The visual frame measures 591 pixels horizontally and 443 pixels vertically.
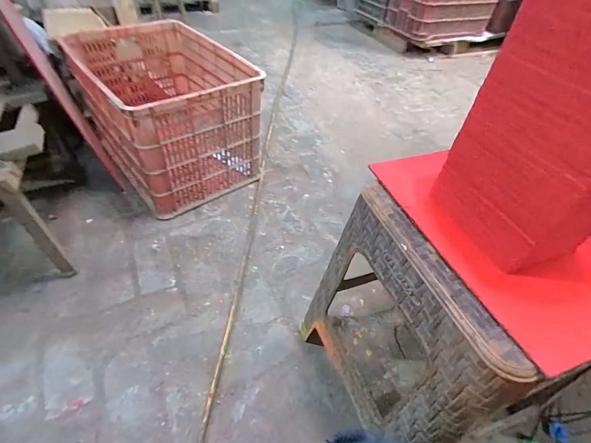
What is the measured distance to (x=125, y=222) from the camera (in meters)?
1.050

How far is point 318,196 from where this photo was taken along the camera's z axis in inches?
45.87

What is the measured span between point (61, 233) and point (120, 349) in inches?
19.94

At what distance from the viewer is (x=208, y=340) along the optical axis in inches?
29.77

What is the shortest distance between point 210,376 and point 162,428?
0.125 m

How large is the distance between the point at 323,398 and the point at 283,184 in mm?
738

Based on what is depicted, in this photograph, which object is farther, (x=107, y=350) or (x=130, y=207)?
(x=130, y=207)

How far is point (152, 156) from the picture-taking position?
0.867m

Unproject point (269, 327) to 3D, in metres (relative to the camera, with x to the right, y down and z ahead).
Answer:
(-0.064, 0.265, 0.792)

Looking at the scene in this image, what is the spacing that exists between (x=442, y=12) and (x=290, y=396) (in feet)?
8.124

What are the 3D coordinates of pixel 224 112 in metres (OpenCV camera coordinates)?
(-0.212, -0.326, 0.945)

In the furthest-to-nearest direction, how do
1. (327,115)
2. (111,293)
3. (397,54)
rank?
1. (397,54)
2. (327,115)
3. (111,293)

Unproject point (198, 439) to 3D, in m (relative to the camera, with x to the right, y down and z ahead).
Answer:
(-0.190, 0.428, 0.620)

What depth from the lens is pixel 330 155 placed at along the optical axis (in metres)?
1.337

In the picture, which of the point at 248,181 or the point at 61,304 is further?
the point at 248,181

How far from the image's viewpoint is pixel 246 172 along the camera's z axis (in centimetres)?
117.2

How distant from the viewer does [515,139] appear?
30.6 cm

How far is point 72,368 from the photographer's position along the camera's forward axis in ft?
2.274

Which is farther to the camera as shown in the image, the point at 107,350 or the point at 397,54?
the point at 397,54

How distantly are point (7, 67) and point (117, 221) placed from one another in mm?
496

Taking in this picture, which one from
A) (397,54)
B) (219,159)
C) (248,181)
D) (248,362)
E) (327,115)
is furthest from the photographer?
(397,54)

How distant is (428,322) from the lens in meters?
0.347

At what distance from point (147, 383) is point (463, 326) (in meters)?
0.670
